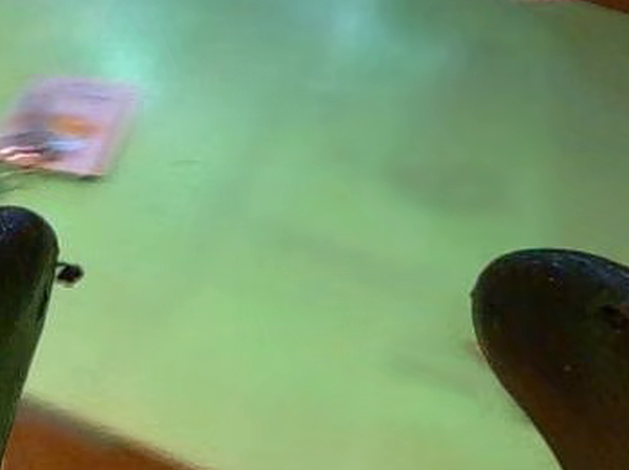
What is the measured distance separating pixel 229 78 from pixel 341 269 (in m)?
0.14

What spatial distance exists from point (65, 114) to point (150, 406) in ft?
0.52

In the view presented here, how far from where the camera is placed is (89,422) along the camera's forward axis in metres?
0.21

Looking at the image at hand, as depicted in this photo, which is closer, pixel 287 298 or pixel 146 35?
pixel 287 298

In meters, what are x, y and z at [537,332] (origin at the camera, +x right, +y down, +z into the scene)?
(0.028, 0.012, 0.096)

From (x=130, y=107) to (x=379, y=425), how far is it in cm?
19.2

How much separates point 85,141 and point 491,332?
0.786ft

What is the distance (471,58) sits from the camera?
451mm

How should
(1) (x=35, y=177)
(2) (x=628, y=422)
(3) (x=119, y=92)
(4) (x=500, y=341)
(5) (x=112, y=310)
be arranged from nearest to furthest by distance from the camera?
(2) (x=628, y=422) < (4) (x=500, y=341) < (5) (x=112, y=310) < (1) (x=35, y=177) < (3) (x=119, y=92)

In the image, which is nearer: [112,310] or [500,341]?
[500,341]

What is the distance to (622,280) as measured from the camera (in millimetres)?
87

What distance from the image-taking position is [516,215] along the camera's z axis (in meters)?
0.34

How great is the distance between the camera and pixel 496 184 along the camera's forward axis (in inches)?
13.85

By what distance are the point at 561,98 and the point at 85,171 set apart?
27.6cm

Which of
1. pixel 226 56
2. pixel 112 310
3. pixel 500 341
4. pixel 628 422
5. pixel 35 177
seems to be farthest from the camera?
pixel 226 56

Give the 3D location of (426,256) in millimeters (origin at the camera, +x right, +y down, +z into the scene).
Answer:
(43, 8, 300)

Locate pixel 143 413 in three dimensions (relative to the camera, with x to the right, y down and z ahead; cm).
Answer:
(-5.2, 5.4, 21.8)

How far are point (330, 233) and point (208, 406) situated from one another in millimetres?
99

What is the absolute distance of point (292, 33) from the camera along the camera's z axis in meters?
0.43

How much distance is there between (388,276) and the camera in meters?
0.29

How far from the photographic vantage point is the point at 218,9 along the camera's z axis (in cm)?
44.0

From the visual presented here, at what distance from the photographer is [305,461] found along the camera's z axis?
0.718 feet
